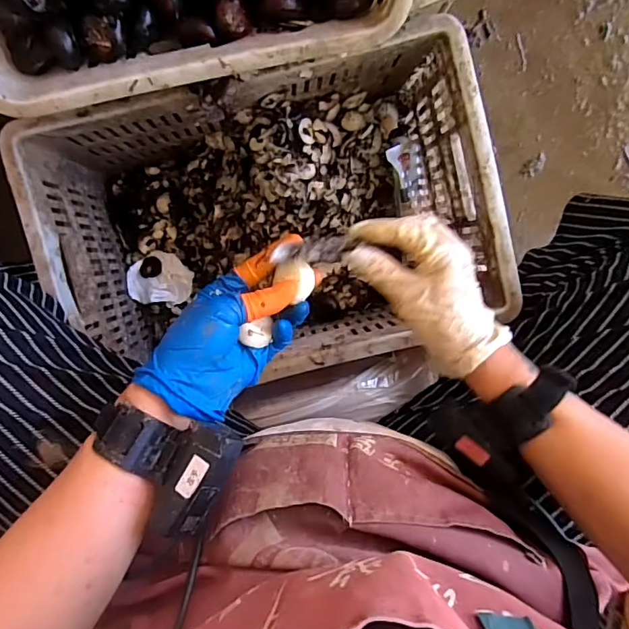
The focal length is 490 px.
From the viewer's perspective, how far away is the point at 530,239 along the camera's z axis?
0.779 m

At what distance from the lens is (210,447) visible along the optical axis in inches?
11.69

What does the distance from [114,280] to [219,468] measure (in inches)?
16.50

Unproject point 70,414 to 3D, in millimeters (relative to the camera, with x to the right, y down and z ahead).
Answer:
(-193, 78, 380)

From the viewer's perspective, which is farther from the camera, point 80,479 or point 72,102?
point 72,102

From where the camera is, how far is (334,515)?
315mm

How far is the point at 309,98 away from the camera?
0.566 metres

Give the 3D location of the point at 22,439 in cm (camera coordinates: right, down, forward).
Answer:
(-21.8, 9.3, 35.9)

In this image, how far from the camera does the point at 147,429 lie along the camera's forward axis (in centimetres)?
30.8

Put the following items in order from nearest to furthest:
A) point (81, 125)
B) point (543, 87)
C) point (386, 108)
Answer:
point (81, 125)
point (386, 108)
point (543, 87)

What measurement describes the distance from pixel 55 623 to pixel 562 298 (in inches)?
17.95

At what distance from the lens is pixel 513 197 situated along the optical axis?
0.770 m

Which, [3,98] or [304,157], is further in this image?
[304,157]

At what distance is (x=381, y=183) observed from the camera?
2.160 feet

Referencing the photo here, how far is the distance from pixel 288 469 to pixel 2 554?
0.573 ft

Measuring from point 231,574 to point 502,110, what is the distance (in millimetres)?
734

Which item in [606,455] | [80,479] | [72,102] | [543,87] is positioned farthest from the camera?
[543,87]

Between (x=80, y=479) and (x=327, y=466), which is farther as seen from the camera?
(x=327, y=466)

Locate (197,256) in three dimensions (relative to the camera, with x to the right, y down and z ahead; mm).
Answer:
(-173, -86, 704)

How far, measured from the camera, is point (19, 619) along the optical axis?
0.883ft

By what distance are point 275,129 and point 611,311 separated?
1.254ft

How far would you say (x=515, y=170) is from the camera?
0.764 meters

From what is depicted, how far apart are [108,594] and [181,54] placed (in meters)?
0.395
